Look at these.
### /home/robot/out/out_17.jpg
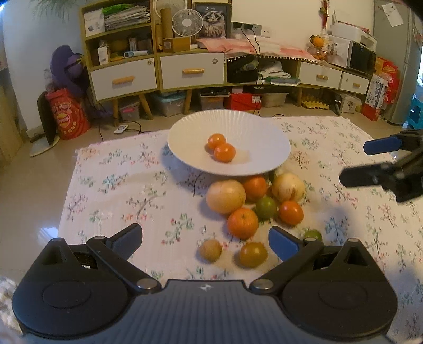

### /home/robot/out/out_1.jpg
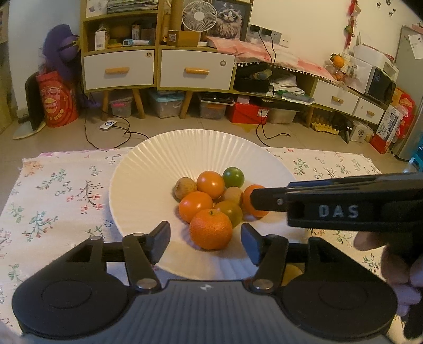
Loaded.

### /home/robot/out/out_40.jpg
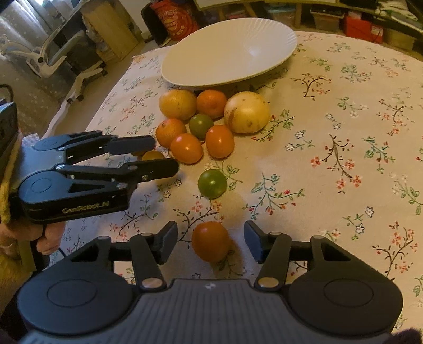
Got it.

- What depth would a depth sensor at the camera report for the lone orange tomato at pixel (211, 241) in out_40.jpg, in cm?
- That's 15.3 centimetres.
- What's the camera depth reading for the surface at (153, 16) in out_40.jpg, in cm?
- The camera is 93.2 centimetres from the surface at (153, 16) in out_40.jpg.
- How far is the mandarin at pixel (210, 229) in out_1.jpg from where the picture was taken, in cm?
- 15.9 centimetres.
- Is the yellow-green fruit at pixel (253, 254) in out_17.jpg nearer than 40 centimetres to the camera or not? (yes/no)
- yes
